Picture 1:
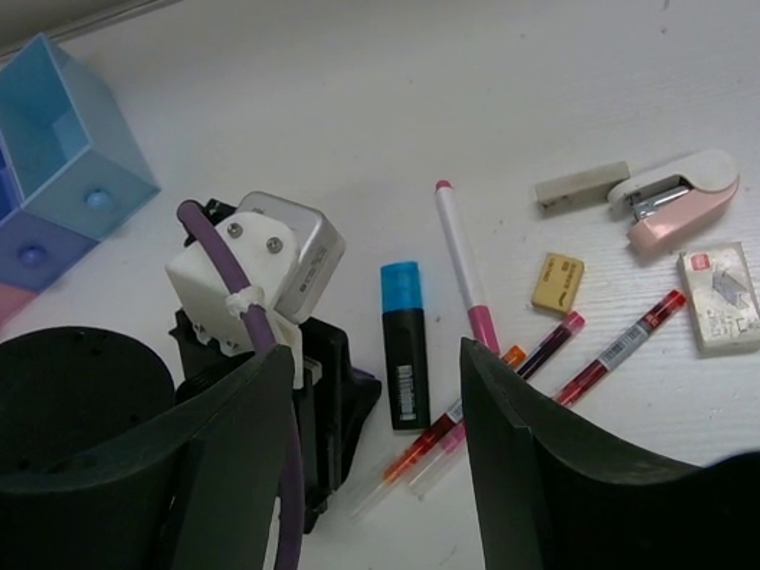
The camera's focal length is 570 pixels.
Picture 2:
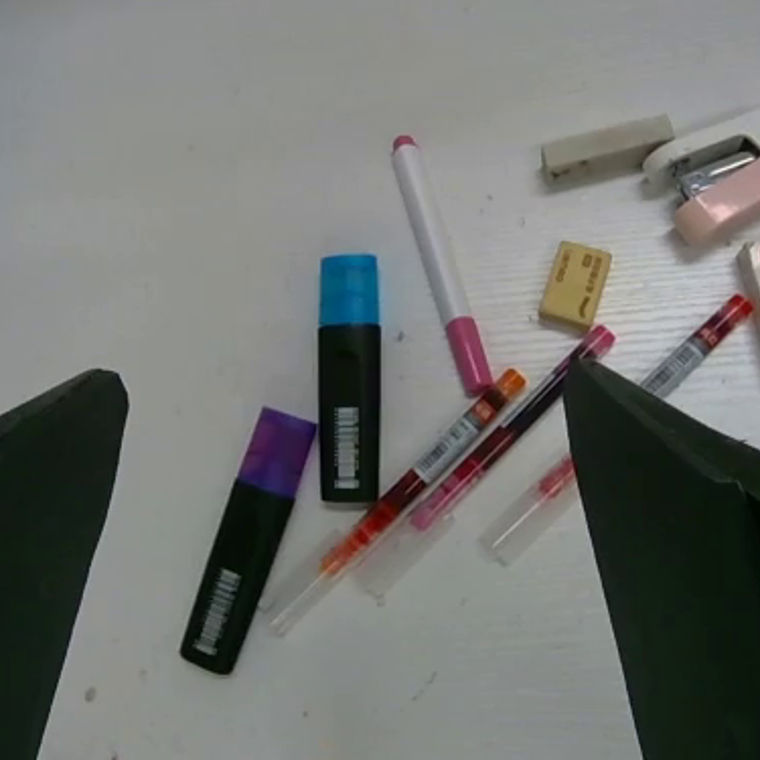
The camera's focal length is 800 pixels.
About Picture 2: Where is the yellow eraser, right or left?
right
